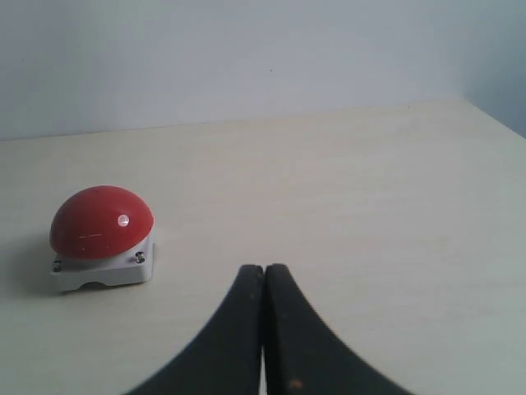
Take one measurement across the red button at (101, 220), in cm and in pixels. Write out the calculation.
True size ≈ 6.8 cm
Opposite edges: (101, 186), (101, 257)
Apparent size = 257 - 186 = 71 px
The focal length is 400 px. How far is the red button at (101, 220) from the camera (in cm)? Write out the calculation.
Depth = focal length · true size / apparent size = 400 · 6.8 / 71 = 38.3 cm
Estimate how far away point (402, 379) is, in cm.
29.4
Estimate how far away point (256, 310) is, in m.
0.090
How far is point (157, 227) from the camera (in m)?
0.455
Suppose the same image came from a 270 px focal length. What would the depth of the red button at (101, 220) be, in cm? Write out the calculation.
Depth = focal length · true size / apparent size = 270 · 6.8 / 71 = 25.9 cm
